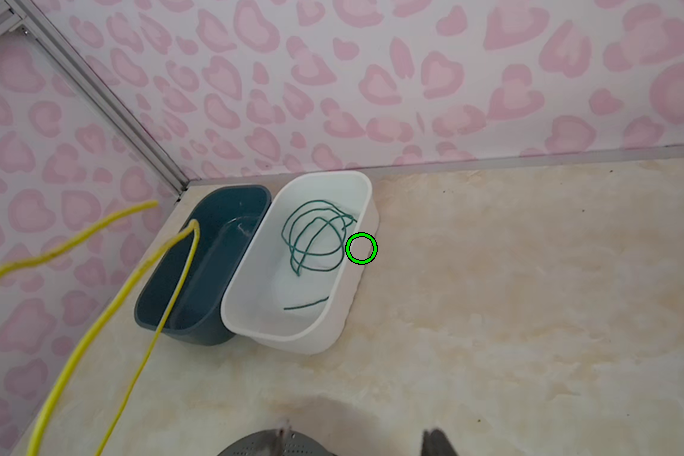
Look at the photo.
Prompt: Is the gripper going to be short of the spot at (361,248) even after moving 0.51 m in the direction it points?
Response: no

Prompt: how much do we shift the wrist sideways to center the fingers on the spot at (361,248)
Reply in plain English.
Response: Best guess: 0.022 m right.

